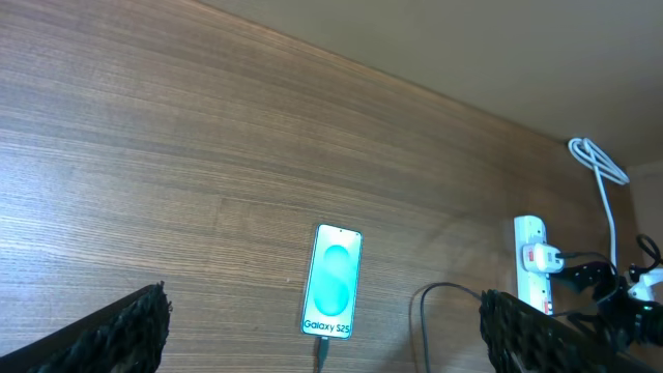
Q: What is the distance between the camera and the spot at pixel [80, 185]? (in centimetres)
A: The spot at pixel [80, 185] is at a depth of 37.7 centimetres.
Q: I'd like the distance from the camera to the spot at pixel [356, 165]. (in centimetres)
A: The camera sees the spot at pixel [356, 165] at a depth of 53.3 centimetres.
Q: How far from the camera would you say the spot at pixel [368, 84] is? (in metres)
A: In camera coordinates, the spot at pixel [368, 84] has a depth of 0.586 metres.
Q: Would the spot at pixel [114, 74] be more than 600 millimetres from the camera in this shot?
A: No.
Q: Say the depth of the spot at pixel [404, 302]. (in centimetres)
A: From the lens, the spot at pixel [404, 302] is about 50.3 centimetres away.
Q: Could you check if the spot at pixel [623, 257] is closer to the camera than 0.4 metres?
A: No.
